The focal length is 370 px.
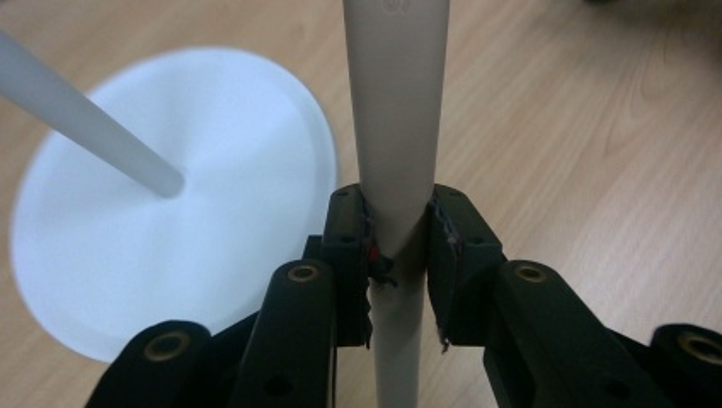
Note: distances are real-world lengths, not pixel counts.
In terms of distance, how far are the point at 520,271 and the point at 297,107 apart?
19.5 centimetres

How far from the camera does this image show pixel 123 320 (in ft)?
0.68

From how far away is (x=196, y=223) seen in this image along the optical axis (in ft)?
0.73

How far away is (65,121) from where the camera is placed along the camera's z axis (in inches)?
6.11

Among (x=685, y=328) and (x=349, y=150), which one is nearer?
(x=685, y=328)

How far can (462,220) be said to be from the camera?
0.09 m

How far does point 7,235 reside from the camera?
0.24 m

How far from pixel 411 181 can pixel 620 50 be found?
238 mm

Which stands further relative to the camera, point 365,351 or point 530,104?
point 530,104

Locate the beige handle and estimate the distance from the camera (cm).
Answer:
(394, 109), 7.4 cm

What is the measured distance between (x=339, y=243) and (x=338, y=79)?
0.20 meters

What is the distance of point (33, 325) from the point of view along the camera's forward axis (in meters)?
0.22

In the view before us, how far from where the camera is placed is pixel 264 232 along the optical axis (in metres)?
0.21

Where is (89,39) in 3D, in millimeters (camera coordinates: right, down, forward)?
(-219, -133, 295)

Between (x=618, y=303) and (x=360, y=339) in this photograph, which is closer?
(x=360, y=339)

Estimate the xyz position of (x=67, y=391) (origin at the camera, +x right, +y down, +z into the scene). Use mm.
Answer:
(-166, 106, 208)

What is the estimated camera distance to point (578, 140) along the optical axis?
0.22 meters

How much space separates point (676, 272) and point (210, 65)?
0.31 m
